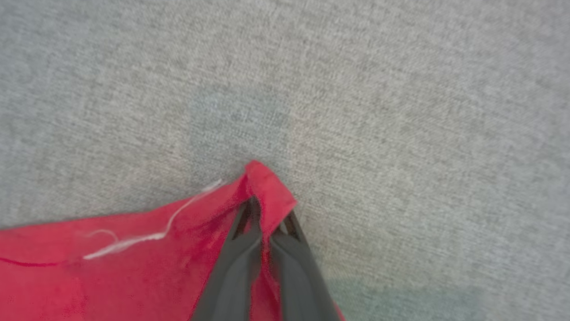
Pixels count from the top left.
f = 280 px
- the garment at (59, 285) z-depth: 8 cm
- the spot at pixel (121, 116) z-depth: 9 cm
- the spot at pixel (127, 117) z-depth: 9 cm
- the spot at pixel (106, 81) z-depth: 9 cm
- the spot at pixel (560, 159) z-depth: 11 cm
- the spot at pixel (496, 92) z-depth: 11 cm
